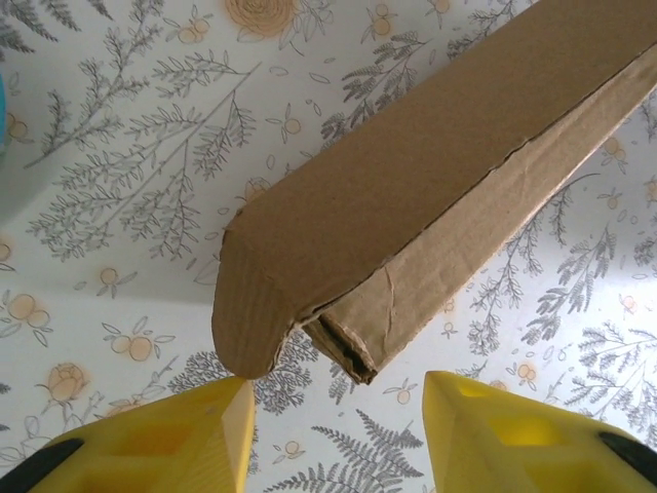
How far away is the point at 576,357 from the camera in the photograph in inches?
10.94

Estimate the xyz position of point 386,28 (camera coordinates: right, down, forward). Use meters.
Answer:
(0.035, -0.141, 0.255)

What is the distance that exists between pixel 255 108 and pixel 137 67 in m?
0.067

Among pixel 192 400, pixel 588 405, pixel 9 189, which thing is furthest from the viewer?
pixel 588 405

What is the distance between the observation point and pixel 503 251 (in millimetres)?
268

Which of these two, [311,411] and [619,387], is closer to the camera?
[311,411]

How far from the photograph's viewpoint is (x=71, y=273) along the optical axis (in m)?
0.208

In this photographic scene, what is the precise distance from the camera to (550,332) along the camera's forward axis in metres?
0.274

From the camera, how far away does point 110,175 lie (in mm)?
215

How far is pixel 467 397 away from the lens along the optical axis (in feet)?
0.252

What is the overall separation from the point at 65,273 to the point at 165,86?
11.5cm

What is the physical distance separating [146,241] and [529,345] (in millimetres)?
251

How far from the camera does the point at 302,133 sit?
24.0 centimetres

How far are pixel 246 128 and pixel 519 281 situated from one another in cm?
20.3

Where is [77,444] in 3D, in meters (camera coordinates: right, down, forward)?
(-0.041, 0.032, 0.063)

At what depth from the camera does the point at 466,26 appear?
26.9 cm

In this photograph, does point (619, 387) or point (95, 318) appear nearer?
point (95, 318)
